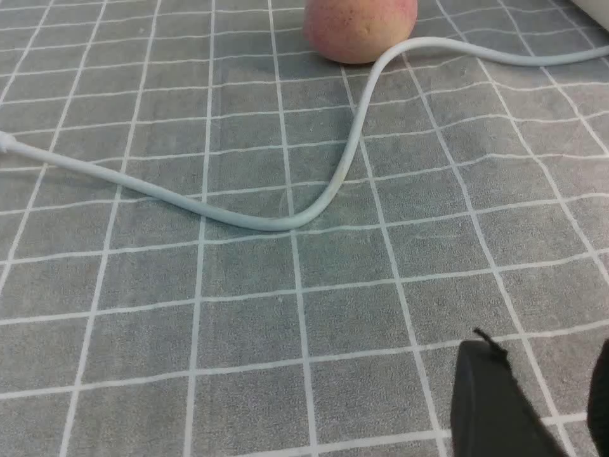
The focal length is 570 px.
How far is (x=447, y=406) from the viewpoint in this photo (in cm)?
21.7

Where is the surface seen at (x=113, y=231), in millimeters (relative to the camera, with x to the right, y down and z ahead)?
(-92, 2, 281)

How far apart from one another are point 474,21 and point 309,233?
0.266 meters

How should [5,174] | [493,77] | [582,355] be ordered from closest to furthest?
[582,355] → [5,174] → [493,77]

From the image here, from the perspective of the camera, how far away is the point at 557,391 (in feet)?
0.733

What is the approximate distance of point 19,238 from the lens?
0.275 m

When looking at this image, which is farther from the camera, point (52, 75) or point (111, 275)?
point (52, 75)

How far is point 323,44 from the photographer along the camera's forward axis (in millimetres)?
392

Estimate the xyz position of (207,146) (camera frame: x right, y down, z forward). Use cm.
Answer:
(-5.5, -4.7, 33.1)

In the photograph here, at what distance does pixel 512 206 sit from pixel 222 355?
173 millimetres

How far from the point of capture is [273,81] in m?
0.386

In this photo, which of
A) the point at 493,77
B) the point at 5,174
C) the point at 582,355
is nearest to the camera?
the point at 582,355

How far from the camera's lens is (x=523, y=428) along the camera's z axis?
0.260 ft

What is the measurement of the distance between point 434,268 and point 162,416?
0.137 m

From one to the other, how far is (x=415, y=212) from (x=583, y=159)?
0.120 metres

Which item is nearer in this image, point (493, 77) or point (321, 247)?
point (321, 247)

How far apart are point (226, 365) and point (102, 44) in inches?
11.12

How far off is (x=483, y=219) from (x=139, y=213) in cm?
17.6

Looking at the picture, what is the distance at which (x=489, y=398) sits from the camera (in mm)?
87

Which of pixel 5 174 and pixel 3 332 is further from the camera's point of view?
pixel 5 174

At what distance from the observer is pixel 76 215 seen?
288mm

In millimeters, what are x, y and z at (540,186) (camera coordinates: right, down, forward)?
(132, -23, 316)

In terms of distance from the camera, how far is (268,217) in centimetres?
29.2
